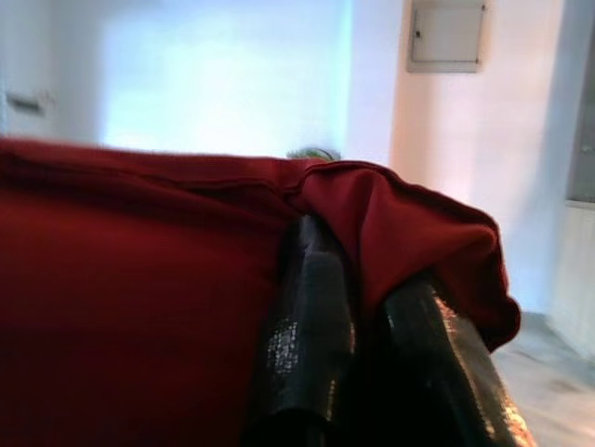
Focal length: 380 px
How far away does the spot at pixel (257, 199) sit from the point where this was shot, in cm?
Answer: 9.6 cm
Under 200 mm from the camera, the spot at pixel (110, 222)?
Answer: Yes
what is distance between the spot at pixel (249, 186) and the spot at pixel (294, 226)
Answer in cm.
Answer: 1.8 cm
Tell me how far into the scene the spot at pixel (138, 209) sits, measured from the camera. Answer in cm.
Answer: 9.8 cm
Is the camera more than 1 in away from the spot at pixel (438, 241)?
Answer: Yes
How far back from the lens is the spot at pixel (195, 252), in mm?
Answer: 91 mm
